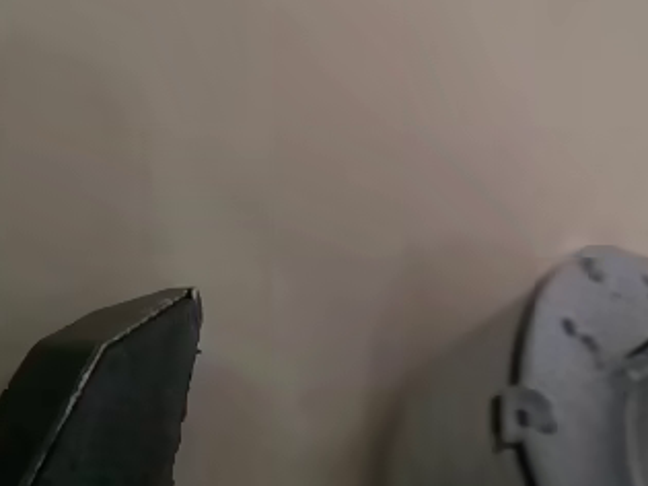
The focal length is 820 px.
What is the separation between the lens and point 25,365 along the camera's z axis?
2.89 inches

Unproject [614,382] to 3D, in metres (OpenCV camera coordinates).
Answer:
(0.042, 0.020, 0.112)

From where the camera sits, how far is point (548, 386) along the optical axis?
0.107m

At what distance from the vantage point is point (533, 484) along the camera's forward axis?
0.097 metres

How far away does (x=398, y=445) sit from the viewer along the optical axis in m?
0.128

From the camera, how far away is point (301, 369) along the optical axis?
12.4cm

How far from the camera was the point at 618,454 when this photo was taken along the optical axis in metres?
0.105

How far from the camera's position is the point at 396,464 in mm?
125

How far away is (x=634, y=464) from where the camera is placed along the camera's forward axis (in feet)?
0.346

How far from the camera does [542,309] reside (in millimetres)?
116

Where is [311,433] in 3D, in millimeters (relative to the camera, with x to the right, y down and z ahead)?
(-2, 28, 119)
